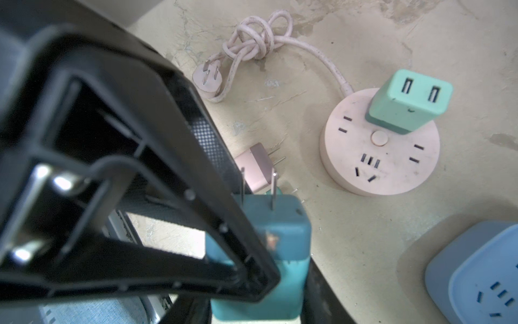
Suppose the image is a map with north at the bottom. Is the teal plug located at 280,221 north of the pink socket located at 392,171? yes
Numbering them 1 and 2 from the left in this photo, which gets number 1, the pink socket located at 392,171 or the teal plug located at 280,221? the teal plug
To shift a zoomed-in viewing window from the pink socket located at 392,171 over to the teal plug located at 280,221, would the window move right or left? left
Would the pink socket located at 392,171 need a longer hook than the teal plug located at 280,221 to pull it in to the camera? yes
